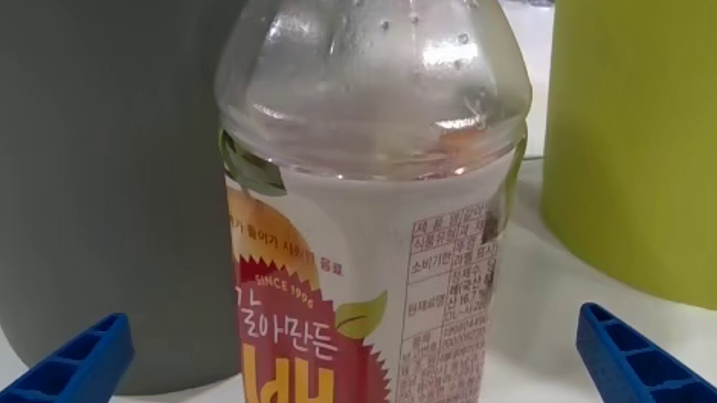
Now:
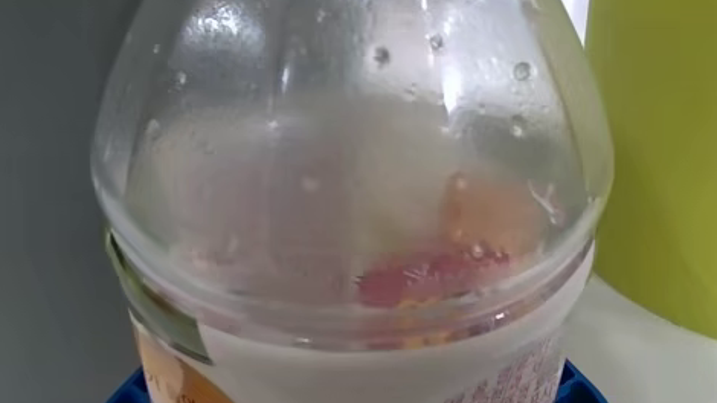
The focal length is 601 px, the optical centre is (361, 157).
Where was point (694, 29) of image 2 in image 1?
[634, 29]
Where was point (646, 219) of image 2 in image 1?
[602, 192]
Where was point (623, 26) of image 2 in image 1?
[580, 28]
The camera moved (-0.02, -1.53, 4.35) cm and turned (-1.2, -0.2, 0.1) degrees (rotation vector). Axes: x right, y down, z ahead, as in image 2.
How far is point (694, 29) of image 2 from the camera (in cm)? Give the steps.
Match in image 1: (634, 29)
Lens distortion: small
Without the rotation = (634, 29) rotated by (1.2, 0.2, -0.1) degrees = (638, 15)
Shift in x = 638 - 694 = -56 px
Pixels from centre = 638 - 361 = 277 px
Depth = (focal length × move right - pixels from centre × move ahead) / shift = (601 × (-0.02) - 277 × 4.35) / (-56) = (-12.02 - 1204.95) / (-56) = -1216.97 / (-56) = 21.7 cm
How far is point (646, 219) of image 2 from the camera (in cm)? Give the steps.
Match in image 1: (602, 192)
Lens distortion: small
Without the rotation = (602, 192) rotated by (1.2, 0.2, -0.1) degrees = (604, 179)
Shift in x = 604 - 646 = -42 px
Pixels from centre = 604 - 361 = 243 px
Depth = (focal length × move right - pixels from centre × move ahead) / shift = (601 × (-0.02) - 243 × 4.35) / (-42) = (-12.02 - 1057.05) / (-42) = -1069.07 / (-42) = 25.5 cm
